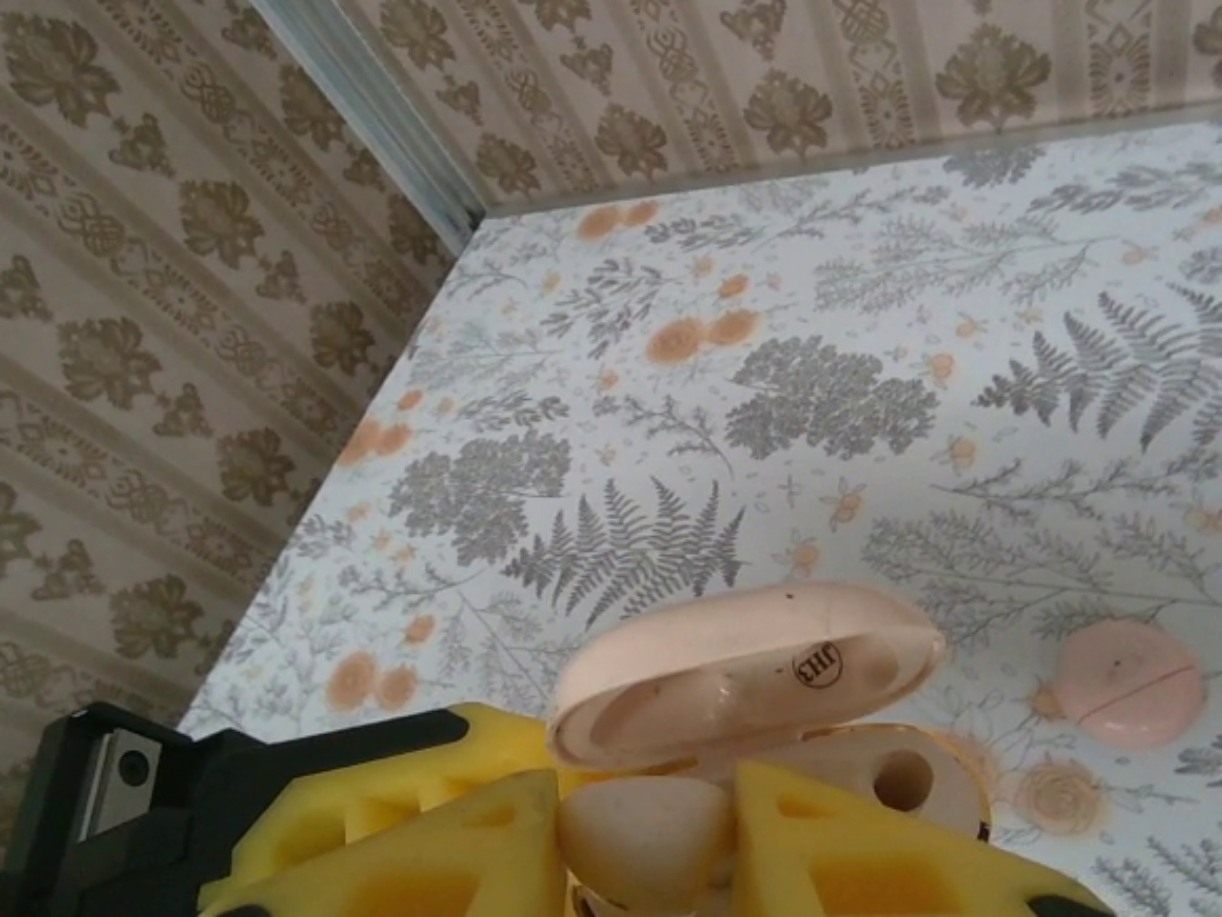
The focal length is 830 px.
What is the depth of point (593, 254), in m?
0.660
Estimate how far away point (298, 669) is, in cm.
55.4
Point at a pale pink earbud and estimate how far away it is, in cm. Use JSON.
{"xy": [649, 816], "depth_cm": 8.4}
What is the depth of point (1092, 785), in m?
0.311
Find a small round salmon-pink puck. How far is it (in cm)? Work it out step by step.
Location: (1124, 684)
Edge pixels: (1101, 738), (1156, 628)
Span in the image = √((1156 - 1101)² + (738 - 628)²) = 123 px
Actual span ≈ 4.7 cm
Distance = focal length × actual span / span in the image = 830 × 4.7 / 123 = 31.7 cm
